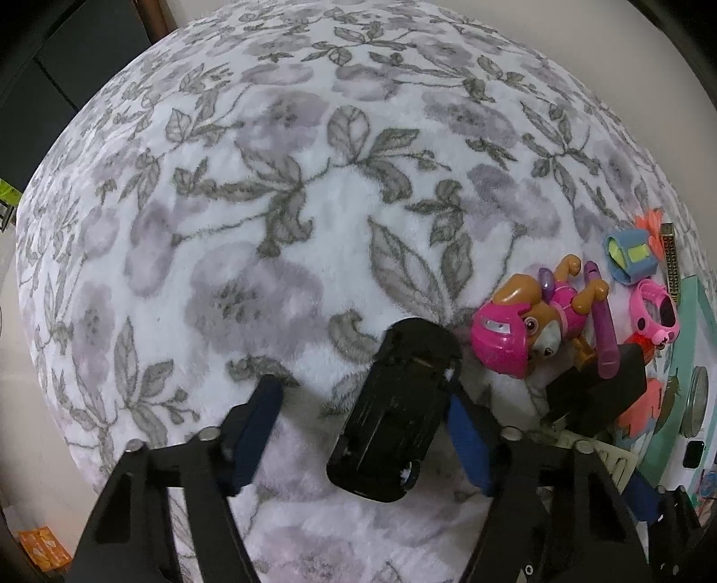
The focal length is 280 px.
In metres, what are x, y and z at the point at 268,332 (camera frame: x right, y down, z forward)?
(-0.041, 0.011, 0.124)

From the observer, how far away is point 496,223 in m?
0.14

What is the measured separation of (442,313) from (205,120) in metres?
0.21

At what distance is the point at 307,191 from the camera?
0.14 meters

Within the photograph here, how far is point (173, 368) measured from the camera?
0.12 m

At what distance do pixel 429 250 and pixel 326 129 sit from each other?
0.328 feet

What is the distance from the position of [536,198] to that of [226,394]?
0.700ft

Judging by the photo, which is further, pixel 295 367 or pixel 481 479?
pixel 295 367

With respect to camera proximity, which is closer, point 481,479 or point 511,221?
point 481,479

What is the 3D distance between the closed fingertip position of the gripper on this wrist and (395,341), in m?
0.04

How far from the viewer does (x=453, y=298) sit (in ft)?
0.42

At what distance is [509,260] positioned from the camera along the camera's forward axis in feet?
0.43

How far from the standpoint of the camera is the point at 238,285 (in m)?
0.13

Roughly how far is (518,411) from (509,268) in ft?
0.25

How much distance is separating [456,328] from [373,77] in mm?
194

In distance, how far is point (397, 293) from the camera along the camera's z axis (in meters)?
0.13

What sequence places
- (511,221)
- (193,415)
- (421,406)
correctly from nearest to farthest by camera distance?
(421,406)
(193,415)
(511,221)

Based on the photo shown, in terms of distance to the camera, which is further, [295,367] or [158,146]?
[158,146]

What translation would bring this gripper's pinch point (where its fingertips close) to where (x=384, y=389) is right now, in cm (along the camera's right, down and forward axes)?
(1.0, -0.5, -3.2)

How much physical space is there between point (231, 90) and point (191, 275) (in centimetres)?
16.5

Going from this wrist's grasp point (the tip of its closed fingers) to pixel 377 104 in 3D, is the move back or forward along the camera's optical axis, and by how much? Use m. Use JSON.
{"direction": "forward", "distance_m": 0.020}

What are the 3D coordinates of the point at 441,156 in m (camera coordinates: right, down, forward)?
(0.051, -0.092, 0.143)

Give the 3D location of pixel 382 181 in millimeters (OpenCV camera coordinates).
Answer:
(14, -69, 139)

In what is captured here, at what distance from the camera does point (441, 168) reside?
14.1 cm

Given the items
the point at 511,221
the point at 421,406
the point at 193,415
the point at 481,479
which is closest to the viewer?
the point at 481,479

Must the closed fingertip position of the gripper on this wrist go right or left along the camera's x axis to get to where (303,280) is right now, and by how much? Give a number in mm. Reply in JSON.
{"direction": "left", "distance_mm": 25}

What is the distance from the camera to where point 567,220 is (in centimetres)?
13.8
